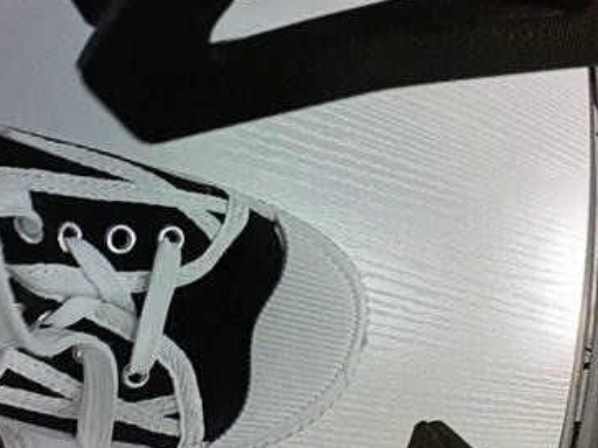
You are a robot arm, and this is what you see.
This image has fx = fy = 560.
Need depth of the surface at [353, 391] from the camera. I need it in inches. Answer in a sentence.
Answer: From the viewpoint of this photo, the surface at [353, 391] is 9.2 inches away.
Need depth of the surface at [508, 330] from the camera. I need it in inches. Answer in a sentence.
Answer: From the viewpoint of this photo, the surface at [508, 330] is 10.9 inches away.
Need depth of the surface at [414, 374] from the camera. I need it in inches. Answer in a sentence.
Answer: From the viewpoint of this photo, the surface at [414, 374] is 9.8 inches away.
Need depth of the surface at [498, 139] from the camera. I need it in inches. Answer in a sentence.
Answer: From the viewpoint of this photo, the surface at [498, 139] is 11.4 inches away.
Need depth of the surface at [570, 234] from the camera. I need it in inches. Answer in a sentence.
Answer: From the viewpoint of this photo, the surface at [570, 234] is 12.2 inches away.
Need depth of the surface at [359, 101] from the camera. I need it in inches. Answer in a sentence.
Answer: From the viewpoint of this photo, the surface at [359, 101] is 9.8 inches away.
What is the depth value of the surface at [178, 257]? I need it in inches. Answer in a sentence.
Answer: The range from the camera to the surface at [178, 257] is 6.1 inches.
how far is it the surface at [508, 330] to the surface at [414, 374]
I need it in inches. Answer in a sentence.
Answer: The estimated distance from the surface at [414, 374] to the surface at [508, 330] is 2.6 inches.
